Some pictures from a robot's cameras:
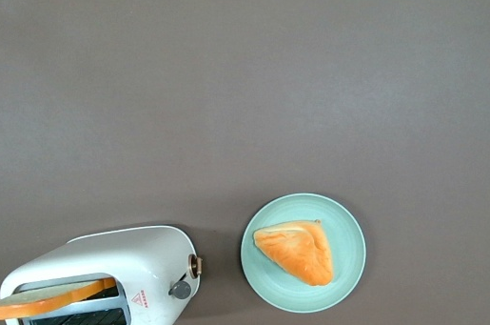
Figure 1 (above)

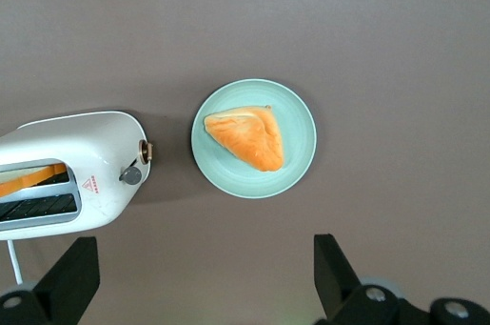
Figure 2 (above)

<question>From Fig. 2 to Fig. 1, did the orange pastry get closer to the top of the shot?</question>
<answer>no</answer>
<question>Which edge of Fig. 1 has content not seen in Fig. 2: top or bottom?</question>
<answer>top</answer>
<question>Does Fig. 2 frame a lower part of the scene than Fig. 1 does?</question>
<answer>yes</answer>
